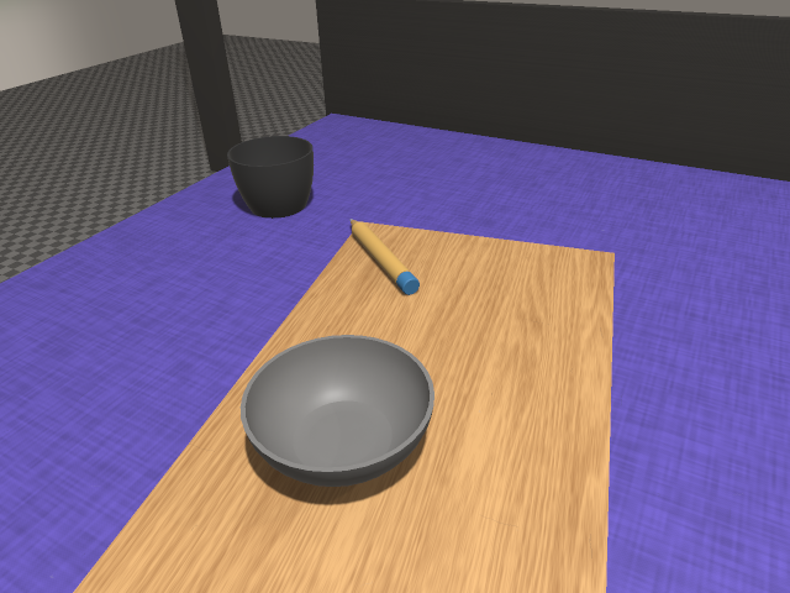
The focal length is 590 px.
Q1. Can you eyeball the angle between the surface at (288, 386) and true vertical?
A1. 33 deg.

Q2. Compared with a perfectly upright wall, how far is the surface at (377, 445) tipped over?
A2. 88 deg.

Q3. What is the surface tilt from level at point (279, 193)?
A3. 78 deg.

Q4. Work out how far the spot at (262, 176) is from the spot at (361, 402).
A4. 31.4 cm.

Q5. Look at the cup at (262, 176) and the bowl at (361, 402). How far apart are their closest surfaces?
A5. 27.3 cm.

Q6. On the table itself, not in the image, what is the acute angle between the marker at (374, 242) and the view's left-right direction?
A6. 65 deg.

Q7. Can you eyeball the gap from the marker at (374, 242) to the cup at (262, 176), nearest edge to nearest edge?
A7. 6.6 cm.

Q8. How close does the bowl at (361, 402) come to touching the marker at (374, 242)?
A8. 11.6 cm.

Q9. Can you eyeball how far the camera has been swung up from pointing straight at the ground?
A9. 56 deg.

